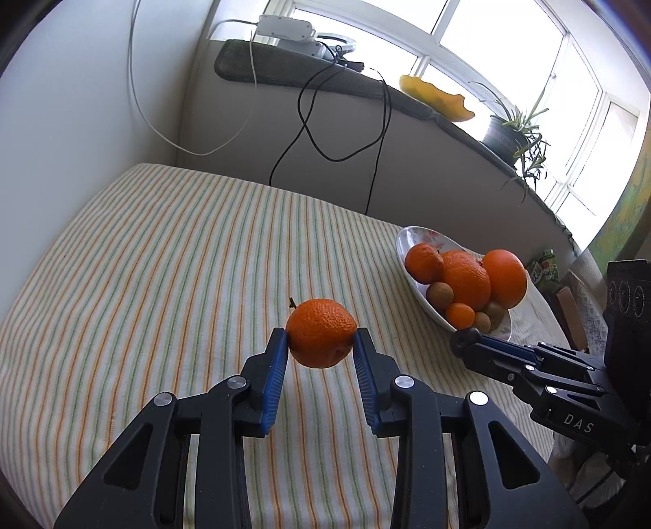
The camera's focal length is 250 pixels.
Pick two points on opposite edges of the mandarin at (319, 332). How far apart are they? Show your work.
True size ≈ 3.4 cm
Endpoints: (309, 367), (330, 299)
Size in the image = √((330 - 309)² + (367 - 299)²) = 71 px
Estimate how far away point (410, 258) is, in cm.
21.1
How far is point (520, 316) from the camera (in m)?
0.31
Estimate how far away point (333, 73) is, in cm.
32.9
